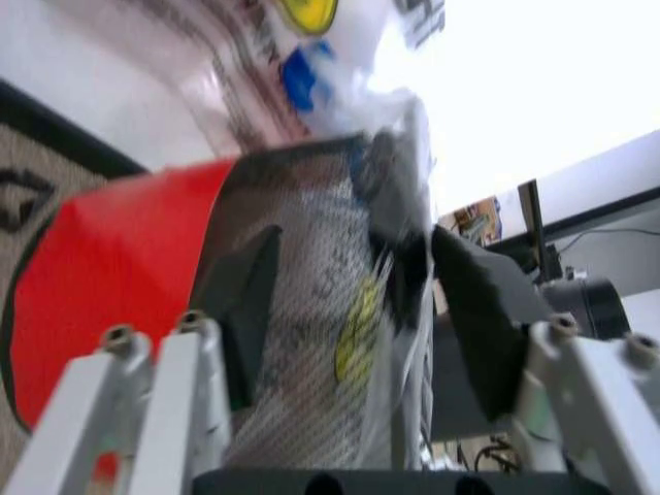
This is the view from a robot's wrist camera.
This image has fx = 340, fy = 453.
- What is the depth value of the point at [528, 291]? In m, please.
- 0.092m, roughly.
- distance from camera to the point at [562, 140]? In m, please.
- The point at [562, 140] sits about 0.525m away.
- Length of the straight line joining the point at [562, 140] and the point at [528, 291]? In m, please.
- It comes to 0.553m.
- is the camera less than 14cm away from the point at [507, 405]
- yes
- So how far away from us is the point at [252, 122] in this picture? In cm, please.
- That's 36.0cm.
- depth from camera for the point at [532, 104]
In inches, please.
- The point at [532, 104] sits about 17.9in away.
